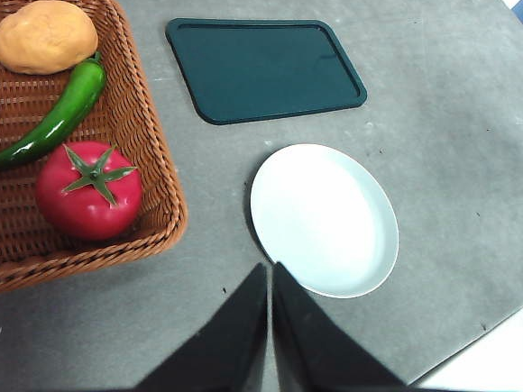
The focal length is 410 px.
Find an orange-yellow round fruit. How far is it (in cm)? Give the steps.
Pixel: (45, 37)
Edge pixels: (45, 0), (45, 74)
Size in pixels = 74 − 0 = 74 px
Real size ≈ 6.8 cm
Distance from the camera = focal length × real size ÷ size in pixels = 410 × 6.8 ÷ 74 = 37.7 cm
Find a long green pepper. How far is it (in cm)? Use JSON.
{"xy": [56, 122], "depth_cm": 37.3}
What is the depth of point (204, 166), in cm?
45.5
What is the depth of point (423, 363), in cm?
43.9
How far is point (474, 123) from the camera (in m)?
0.698
